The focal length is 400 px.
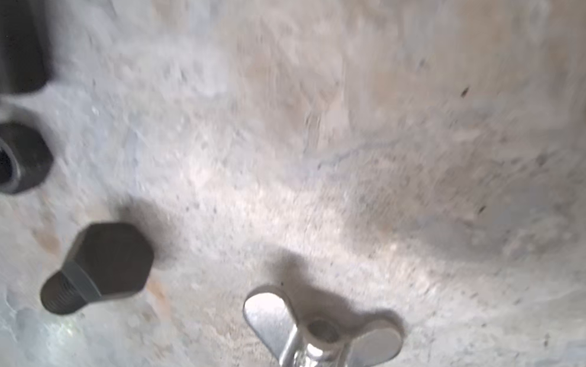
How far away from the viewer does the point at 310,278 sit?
0.14 meters

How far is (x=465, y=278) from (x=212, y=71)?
105 mm

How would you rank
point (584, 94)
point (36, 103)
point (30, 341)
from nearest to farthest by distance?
point (584, 94) → point (36, 103) → point (30, 341)

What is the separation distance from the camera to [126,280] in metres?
0.15

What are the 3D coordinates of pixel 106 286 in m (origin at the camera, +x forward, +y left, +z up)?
(0.145, 0.060, -0.032)

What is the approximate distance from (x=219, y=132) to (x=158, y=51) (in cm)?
3.0

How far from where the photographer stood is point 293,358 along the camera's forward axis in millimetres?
147

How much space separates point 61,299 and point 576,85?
0.606 ft

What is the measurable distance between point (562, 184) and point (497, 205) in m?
0.02

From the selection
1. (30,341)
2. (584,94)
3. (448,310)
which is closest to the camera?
(584,94)

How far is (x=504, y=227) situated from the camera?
118mm

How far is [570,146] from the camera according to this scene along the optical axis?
105 mm

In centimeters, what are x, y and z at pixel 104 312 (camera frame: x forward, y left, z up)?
(18.0, 7.5, -5.0)

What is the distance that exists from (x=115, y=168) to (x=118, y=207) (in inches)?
0.57

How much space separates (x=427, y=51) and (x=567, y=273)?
81 millimetres

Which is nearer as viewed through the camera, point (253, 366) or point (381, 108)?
point (381, 108)

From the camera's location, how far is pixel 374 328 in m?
0.14

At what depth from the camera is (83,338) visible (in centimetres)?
18.8

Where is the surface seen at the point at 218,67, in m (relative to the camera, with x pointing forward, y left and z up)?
(0.133, 0.022, 0.034)

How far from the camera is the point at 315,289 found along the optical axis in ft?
0.48

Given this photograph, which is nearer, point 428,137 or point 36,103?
point 428,137

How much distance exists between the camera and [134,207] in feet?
0.52

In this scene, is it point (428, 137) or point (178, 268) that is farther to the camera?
point (178, 268)
